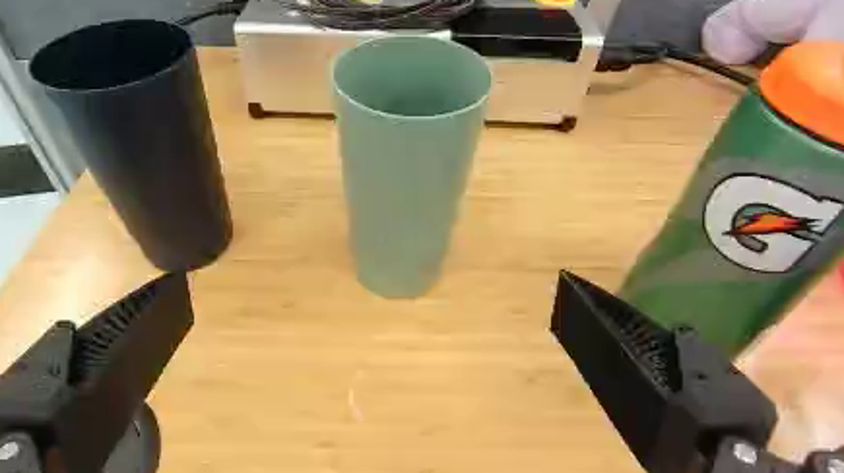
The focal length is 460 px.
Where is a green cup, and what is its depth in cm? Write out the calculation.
Pixel: (410, 90)
Endpoints: (406, 35), (433, 281)
Span in the image = √((433 − 406)² + (281 − 35)²) = 247 px
True span ≈ 17.1 cm
Distance = focal length × true span / span in the image = 460 × 17.1 / 247 = 31.8 cm
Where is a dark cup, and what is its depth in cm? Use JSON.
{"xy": [113, 113], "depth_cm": 24.5}
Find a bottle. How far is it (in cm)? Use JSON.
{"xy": [843, 126], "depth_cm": 17.7}
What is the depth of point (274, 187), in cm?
42.6
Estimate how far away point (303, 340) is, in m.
0.314
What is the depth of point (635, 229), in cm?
39.2
